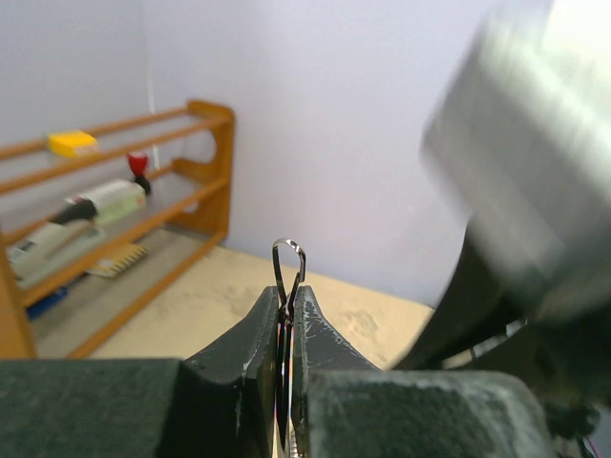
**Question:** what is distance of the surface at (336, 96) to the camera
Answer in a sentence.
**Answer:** The surface at (336, 96) has a depth from the camera of 67.3 cm.

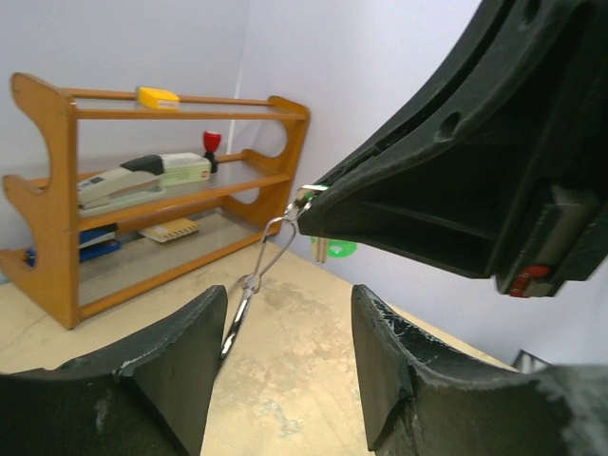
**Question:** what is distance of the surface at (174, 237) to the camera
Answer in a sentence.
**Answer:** The surface at (174, 237) has a depth from the camera of 74.5 cm.

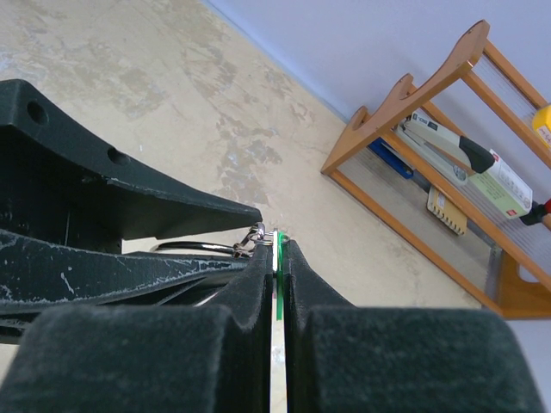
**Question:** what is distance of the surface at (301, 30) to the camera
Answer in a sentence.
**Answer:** The surface at (301, 30) has a depth from the camera of 63.3 cm.

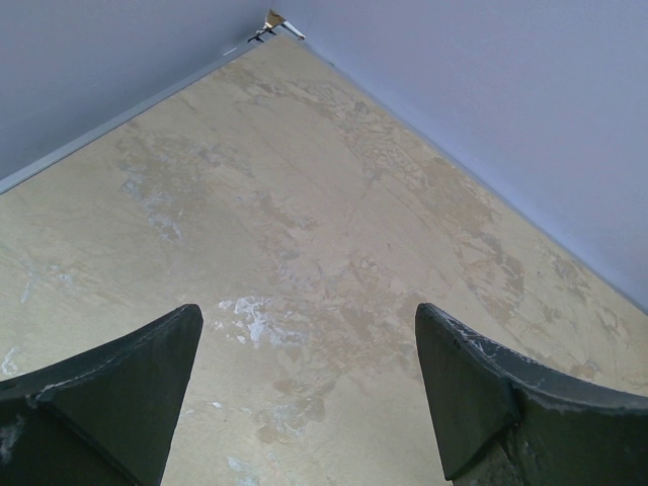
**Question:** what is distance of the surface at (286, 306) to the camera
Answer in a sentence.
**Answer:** The surface at (286, 306) has a depth from the camera of 35.1 cm.

